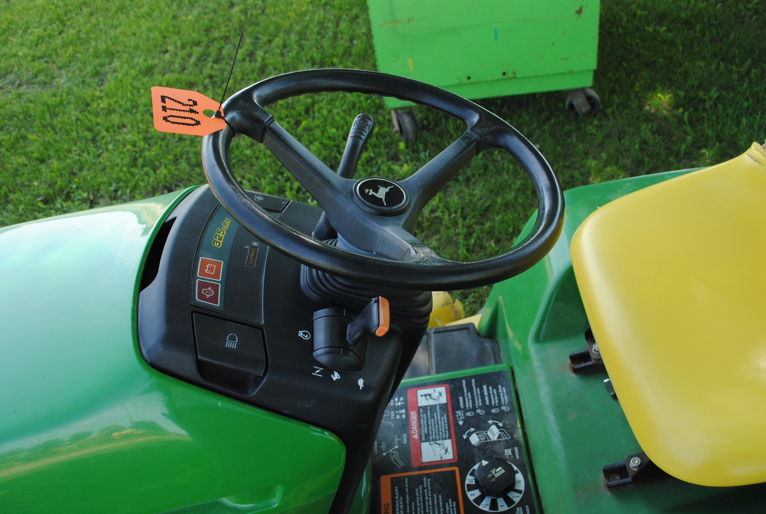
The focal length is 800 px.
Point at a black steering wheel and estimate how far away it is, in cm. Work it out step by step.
Pixel: (377, 197)
Opposite edges: (202, 142), (557, 234)
Apparent size = √((557 − 202)² + (234 − 142)²) = 367 px
Real size ≈ 35.1 cm
Depth = focal length × real size ÷ apparent size = 800 × 35.1 ÷ 367 = 76.5 cm
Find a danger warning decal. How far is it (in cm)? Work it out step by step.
Pixel: (431, 425)
Opposite edges: (428, 386), (434, 463)
Apparent size = √((434 − 428)² + (463 − 386)²) = 77 px
Real size ≈ 9.3 cm
Depth = focal length × real size ÷ apparent size = 800 × 9.3 ÷ 77 = 96.6 cm
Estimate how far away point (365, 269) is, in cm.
64.0
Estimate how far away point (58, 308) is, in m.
0.76
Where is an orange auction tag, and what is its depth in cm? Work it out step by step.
Pixel: (184, 112)
Opposite edges: (151, 101), (225, 125)
Apparent size = √((225 − 151)² + (125 − 101)²) = 78 px
Real size ≈ 6.9 cm
Depth = focal length × real size ÷ apparent size = 800 × 6.9 ÷ 78 = 70.8 cm
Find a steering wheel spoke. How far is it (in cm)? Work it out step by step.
Pixel: (309, 170)
Opposite edges: (267, 129), (347, 208)
Apparent size = √((347 − 267)² + (208 − 129)²) = 112 px
Real size ≈ 11.1 cm
Depth = focal length × real size ÷ apparent size = 800 × 11.1 ÷ 112 = 79.3 cm
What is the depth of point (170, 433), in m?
0.70
